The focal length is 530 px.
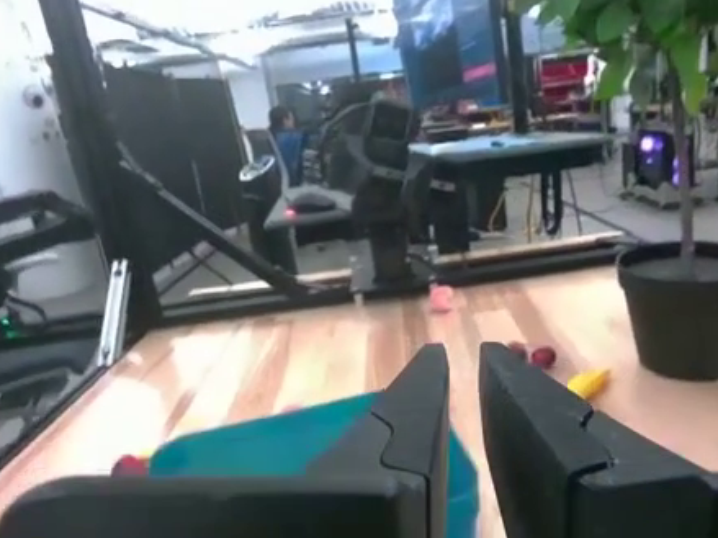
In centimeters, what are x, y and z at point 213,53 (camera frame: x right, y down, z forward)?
(-114.7, -172.2, 435.4)

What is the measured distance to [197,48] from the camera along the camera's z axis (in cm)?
435.6

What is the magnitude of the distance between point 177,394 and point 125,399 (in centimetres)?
5.7

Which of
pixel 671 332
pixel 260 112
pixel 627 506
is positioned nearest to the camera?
pixel 627 506

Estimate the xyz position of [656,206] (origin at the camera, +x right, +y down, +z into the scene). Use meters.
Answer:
(2.375, -0.496, 4.001)

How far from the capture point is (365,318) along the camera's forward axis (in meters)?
0.698

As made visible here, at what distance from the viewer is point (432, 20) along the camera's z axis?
1209 mm

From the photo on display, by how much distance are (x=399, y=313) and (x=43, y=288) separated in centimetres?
348.5

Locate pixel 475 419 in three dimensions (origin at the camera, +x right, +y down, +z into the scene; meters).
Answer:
(0.098, 0.126, 0.436)

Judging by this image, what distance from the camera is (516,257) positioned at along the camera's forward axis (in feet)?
2.622

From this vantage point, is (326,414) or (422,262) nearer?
(326,414)

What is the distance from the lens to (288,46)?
4277 millimetres

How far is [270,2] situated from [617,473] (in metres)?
4.697

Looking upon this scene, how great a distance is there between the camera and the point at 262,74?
439.6 centimetres

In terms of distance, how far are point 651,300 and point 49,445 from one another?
55.8cm

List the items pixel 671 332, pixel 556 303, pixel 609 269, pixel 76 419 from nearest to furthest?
1. pixel 671 332
2. pixel 76 419
3. pixel 556 303
4. pixel 609 269

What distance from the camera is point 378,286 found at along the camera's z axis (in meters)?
0.751

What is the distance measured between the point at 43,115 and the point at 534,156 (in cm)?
365.4

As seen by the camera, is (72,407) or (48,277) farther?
(48,277)

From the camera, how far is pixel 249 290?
829mm

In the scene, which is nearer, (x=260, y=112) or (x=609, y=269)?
(x=609, y=269)

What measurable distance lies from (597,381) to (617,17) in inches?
11.26

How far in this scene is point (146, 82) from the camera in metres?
3.697
